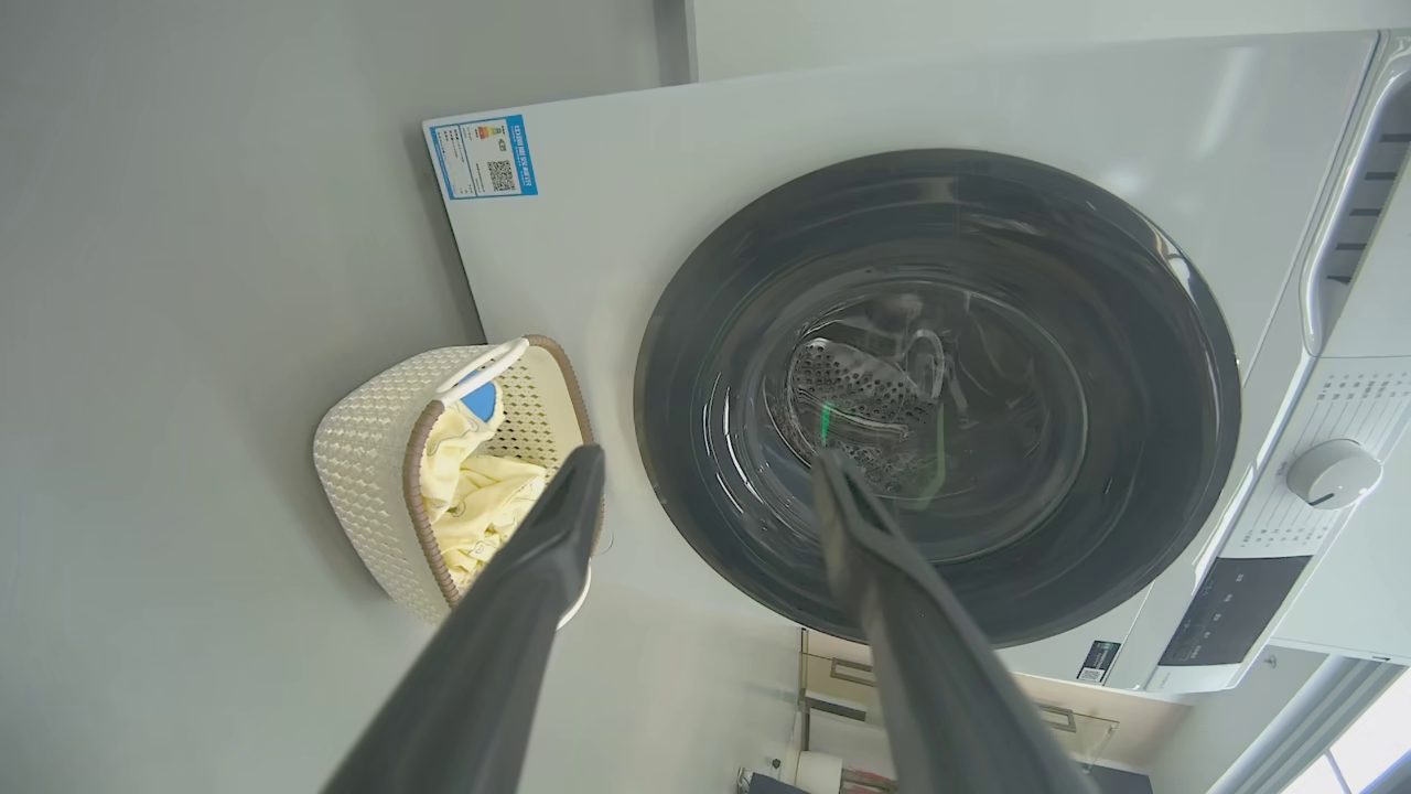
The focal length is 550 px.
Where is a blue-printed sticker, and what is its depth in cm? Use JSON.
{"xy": [482, 147], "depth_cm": 47.4}
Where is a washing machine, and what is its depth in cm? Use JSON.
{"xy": [987, 268], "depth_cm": 39.6}
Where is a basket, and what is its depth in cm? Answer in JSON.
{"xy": [375, 428], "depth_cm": 40.1}
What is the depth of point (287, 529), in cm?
42.5
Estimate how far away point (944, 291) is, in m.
0.428
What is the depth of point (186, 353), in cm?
35.1
